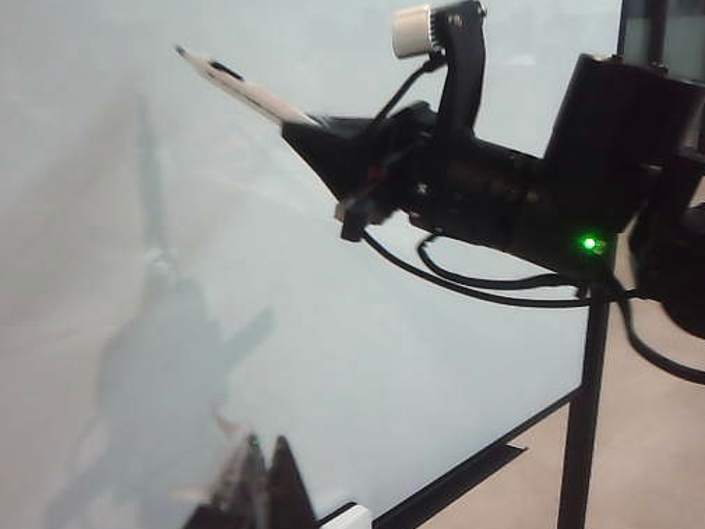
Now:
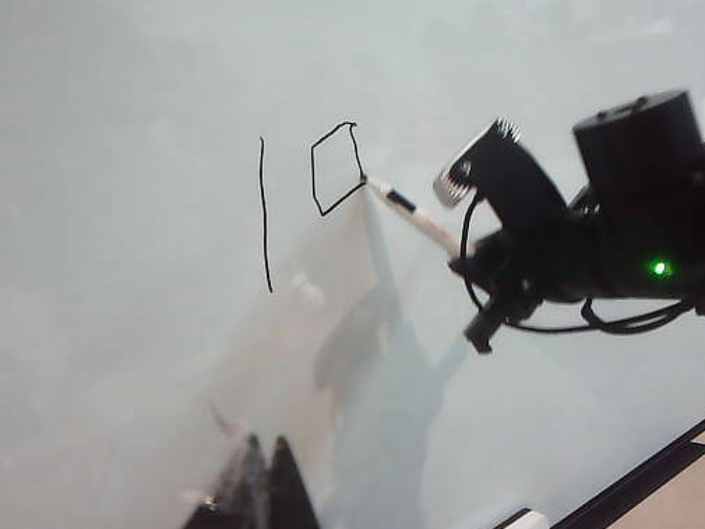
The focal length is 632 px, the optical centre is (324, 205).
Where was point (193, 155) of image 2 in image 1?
[54, 111]
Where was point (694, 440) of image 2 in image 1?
[509, 443]
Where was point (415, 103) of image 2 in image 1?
[300, 94]
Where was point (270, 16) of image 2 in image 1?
out of view
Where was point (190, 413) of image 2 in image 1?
[15, 395]
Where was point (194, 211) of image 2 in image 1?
[48, 173]
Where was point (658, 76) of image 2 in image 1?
[520, 105]
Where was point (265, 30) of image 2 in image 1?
out of view
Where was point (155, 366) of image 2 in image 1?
out of view
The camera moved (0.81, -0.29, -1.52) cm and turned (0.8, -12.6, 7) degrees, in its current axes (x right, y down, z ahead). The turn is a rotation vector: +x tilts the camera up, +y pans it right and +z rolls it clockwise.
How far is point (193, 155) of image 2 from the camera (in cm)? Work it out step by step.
In image 1: (54, 111)
Lens distortion: small
Without the rotation = (54, 111) rotated by (-0.8, 12.6, -7) degrees = (198, 149)
Shift in y = 149 − 155 = -6 px, too small to triangulate
Depth by eye ≈ 48.3 cm
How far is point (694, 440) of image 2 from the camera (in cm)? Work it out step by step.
In image 1: (509, 443)
Lens distortion: small
Without the rotation = (509, 443) rotated by (-0.8, 12.6, -7) degrees = (707, 442)
Shift in x = 707 − 694 = 13 px
Pixels from centre = 707 − 324 = 383 px
Depth = (focal length × move right − pixels from centre × move ahead) ÷ shift = (632 × 0.81 − 383 × (-1.52)) ÷ 13 = (511.92 − (-582.16)) ÷ 13 = 1094.08 ÷ 13 = 84.2 cm
